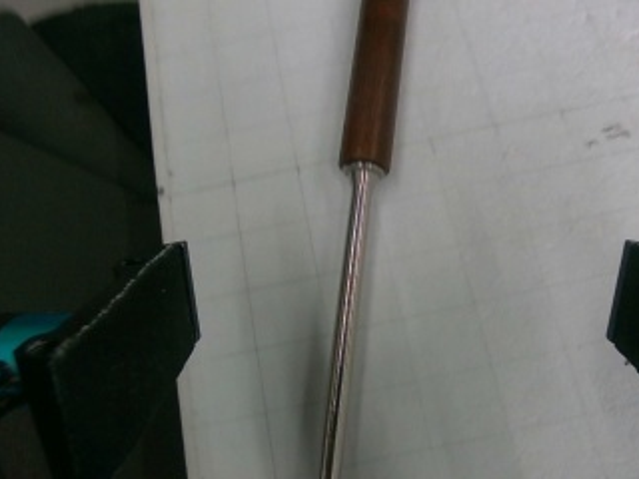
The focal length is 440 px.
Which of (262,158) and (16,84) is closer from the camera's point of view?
(262,158)

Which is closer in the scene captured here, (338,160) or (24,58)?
(338,160)

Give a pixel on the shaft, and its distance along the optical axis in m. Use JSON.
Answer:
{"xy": [348, 300], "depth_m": 0.138}

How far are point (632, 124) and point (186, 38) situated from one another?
16.8 cm

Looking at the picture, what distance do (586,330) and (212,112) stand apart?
149mm

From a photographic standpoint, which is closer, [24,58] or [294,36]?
[294,36]

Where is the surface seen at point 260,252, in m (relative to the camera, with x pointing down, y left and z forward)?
(0.004, 0.020, 0.149)

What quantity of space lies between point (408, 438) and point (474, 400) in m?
0.023

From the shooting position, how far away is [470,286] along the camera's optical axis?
0.137 m

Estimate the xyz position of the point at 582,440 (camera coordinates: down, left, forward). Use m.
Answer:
(0.060, -0.078, 0.123)

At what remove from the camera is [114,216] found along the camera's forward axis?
20.1 centimetres

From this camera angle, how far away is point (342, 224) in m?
0.148

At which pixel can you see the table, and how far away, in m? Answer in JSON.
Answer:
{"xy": [204, 152], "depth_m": 0.161}

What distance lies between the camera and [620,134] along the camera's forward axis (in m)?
0.142

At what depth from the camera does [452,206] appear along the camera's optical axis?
144mm

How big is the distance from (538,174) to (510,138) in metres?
0.016

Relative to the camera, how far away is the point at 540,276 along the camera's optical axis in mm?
135

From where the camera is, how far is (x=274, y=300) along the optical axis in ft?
0.476

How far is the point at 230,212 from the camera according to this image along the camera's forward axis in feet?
0.506
